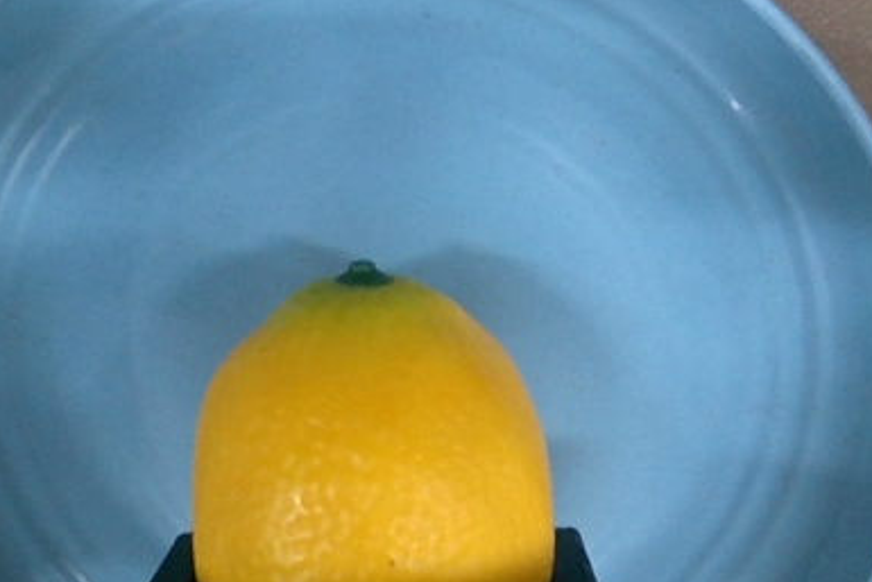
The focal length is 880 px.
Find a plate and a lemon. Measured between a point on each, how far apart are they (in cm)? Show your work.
Plate: at (447, 66), depth: about 15.2 cm
Lemon: at (377, 531), depth: about 12.3 cm
Gap in the image plane: about 7.2 cm
Depth gap = 15.2 - 12.3 = 2.9 cm
Total distance = sqrt(gap in the image plane^2 + depth gap^2) = sqrt(7.2^2 + 2.9^2) = 7.8 cm
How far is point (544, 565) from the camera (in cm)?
13.6
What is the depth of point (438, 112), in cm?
15.6
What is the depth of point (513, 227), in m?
0.16
